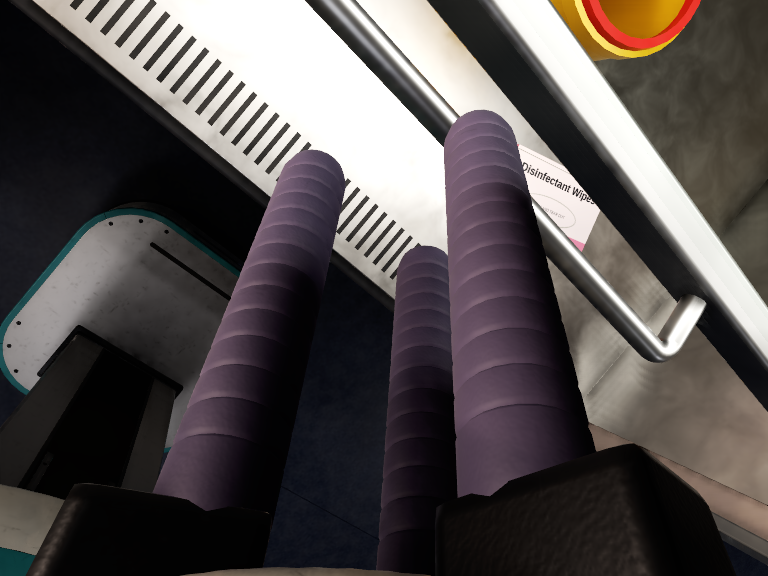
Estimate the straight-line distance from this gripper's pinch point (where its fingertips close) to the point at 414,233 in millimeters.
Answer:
525

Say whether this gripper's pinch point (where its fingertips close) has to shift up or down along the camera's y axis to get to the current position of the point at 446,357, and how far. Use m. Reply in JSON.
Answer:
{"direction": "down", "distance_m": 0.044}

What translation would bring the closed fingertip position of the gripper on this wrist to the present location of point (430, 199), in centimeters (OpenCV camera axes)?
(5.5, -8.9, 51.6)

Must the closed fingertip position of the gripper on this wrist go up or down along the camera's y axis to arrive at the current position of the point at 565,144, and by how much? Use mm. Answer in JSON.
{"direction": "up", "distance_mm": 24}

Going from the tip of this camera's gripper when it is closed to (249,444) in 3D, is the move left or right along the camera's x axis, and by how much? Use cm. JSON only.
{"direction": "left", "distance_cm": 2.5}

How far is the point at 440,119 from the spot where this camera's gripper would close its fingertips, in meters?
0.03

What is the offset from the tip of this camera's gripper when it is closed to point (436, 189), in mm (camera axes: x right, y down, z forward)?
(63, -102, 515)

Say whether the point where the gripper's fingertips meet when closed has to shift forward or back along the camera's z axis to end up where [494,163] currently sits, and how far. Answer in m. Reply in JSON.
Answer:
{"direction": "back", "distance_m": 0.040}

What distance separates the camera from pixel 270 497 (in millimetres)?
68

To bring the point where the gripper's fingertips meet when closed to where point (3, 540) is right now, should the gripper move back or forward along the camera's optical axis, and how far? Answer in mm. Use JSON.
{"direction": "forward", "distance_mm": 209}

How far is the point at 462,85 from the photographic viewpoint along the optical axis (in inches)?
24.74

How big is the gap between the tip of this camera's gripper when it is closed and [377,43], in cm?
4.1

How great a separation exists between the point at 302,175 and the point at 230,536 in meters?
0.08

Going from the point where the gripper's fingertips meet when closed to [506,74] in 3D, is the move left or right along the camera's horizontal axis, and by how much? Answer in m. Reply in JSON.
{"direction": "right", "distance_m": 0.035}

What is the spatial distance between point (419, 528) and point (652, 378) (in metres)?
0.78

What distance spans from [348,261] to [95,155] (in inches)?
36.82

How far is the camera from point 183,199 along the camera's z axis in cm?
131.4

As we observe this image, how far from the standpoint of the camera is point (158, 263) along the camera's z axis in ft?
3.59

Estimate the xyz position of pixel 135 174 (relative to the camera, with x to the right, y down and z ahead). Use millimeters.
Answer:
(-632, -289, 1266)

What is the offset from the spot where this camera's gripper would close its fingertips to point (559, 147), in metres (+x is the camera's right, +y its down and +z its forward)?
(0.058, -0.024, 0.043)
